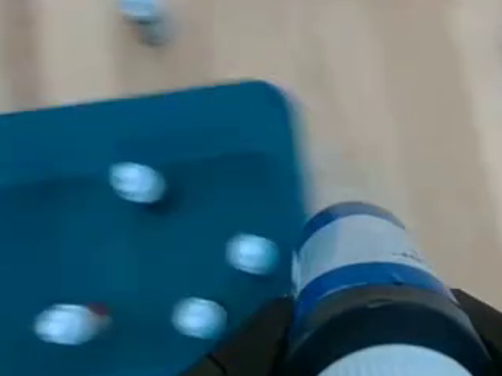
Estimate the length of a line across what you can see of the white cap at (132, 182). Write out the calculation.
True size ≈ 2.5 cm
Edges: (110, 182), (164, 182)
Size in the image = 164 − 110 = 54 px
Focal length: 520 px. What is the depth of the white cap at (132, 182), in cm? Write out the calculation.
Depth = focal length × true size / size in the image = 520 × 2.5 / 54 = 24.1 cm
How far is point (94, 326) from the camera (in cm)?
24.0
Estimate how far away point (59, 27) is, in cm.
28.8
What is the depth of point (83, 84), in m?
0.28
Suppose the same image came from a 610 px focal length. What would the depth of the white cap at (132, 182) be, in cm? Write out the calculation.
Depth = focal length × true size / size in the image = 610 × 2.5 / 54 = 28.2 cm
